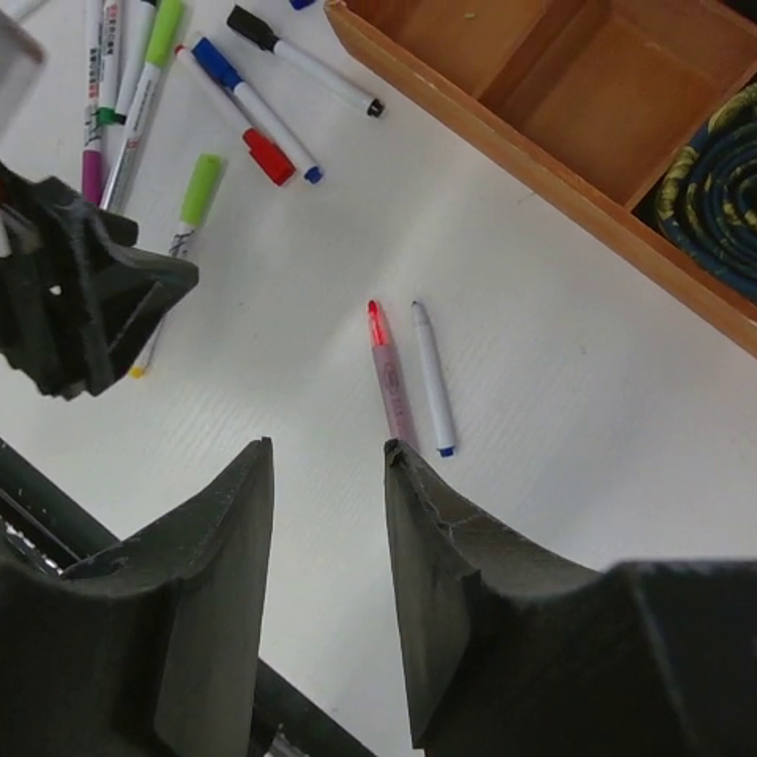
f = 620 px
Prompt: How far are the fingers' ends from the translucent red pen located at (384, 347)? (Unit: centimeters) Roughly is fine. Digits only.
Response: 19

Prompt: Are the gripper and the brown wooden compartment tray located at (505, 70) aligned to within 4 cm? Reply YES or NO.
Response: NO

Prompt: How far ahead of the fingertips, along the gripper's axis, is the brown wooden compartment tray located at (505, 70)? (Unit: centimeters) Roughly is fine. Digits only.
Response: 22

